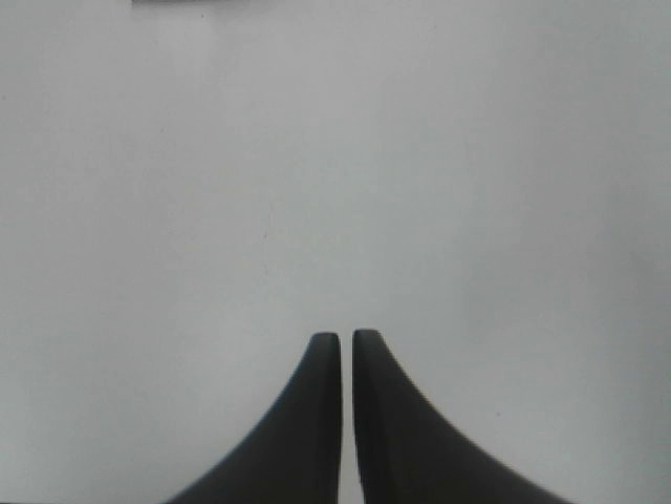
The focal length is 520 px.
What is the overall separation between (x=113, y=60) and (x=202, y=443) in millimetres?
247

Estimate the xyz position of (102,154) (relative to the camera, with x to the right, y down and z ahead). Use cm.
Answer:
(-14.9, -5.0, 33.7)

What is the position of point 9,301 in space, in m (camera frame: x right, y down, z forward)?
(-0.202, 0.043, 0.328)

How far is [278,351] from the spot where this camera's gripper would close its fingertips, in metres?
0.20

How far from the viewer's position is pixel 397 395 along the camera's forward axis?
8.8 cm

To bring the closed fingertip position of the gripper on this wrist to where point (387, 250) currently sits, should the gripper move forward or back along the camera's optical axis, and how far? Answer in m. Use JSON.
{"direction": "forward", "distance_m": 0.196}

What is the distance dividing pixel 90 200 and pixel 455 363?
246mm

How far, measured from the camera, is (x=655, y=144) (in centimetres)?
31.3

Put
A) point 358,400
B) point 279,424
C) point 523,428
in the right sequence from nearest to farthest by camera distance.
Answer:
1. point 279,424
2. point 358,400
3. point 523,428

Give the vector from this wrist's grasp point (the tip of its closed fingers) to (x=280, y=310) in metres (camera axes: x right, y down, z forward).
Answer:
(-0.034, 0.016, 0.196)

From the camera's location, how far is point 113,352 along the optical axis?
32.0 cm

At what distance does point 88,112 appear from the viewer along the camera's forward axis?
13.42 inches

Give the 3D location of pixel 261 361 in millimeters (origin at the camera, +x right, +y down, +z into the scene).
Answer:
(-44, 77, 313)

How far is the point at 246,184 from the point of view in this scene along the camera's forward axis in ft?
1.07

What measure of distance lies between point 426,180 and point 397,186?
1.8cm

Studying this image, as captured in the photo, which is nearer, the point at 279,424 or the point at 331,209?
the point at 279,424

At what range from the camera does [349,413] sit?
11.83 inches

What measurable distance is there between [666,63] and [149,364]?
36.1 centimetres

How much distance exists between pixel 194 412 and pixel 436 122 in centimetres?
22.8

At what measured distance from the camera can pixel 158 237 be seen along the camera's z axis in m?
0.33

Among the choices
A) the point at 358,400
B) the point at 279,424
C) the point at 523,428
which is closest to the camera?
the point at 279,424

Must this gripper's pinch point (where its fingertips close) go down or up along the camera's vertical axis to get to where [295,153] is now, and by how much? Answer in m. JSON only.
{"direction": "up", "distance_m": 0.081}

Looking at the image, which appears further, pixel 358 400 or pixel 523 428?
pixel 523 428

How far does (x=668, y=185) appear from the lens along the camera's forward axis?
310 millimetres

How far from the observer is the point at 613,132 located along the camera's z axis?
0.32 metres

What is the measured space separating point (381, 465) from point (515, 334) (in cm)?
25.5

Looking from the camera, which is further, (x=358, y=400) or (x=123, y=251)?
(x=123, y=251)
